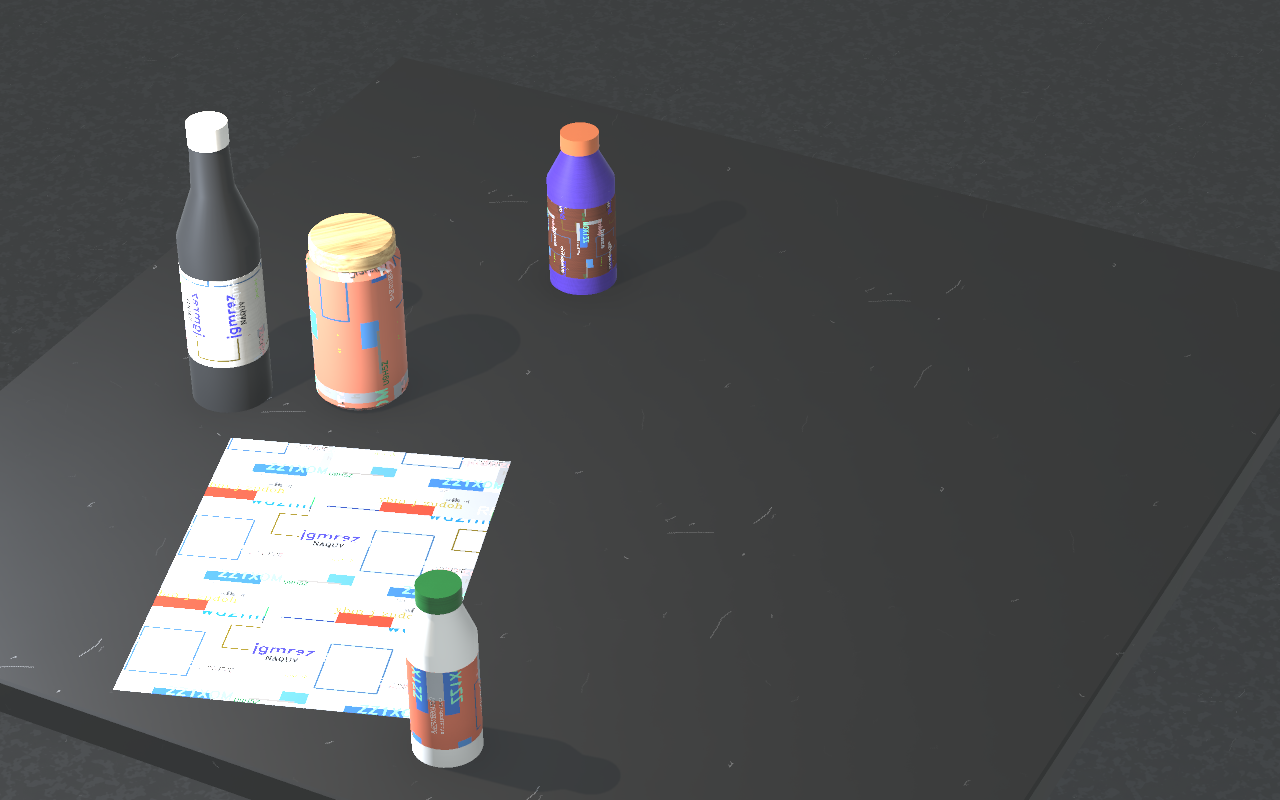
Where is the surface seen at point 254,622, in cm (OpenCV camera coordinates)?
(-26.3, 15.2, 232.8)

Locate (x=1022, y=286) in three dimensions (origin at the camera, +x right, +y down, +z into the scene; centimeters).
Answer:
(29.9, -8.9, 266.9)

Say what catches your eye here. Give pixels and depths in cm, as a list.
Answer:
- bottle (221, 278): 247.4 cm

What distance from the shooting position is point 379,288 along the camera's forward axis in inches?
97.66

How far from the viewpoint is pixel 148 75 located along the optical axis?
456.0 cm

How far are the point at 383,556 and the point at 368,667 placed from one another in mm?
124

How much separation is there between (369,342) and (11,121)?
2.083 m

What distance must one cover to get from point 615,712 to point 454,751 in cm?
11.7

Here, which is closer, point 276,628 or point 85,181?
point 276,628

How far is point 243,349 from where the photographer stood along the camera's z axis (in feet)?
8.244

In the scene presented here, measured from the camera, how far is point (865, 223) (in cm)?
275.1

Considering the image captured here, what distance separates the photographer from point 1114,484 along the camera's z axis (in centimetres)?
244.7

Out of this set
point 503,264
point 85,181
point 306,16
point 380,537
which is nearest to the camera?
point 380,537

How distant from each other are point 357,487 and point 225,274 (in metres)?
0.183

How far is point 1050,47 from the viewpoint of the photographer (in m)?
4.588

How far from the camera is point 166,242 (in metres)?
4.204

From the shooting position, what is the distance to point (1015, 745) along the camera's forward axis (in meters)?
2.209
